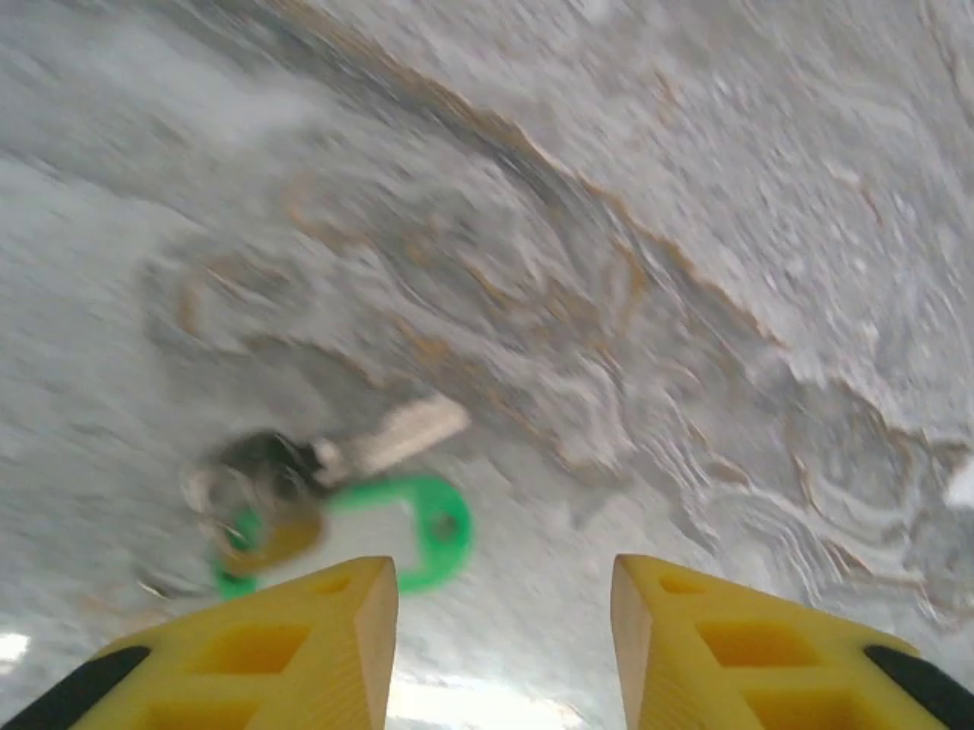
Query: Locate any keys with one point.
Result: <327, 510>
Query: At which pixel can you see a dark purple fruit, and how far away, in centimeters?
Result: Not in view.
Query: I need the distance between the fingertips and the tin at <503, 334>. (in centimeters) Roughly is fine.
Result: Not in the image.
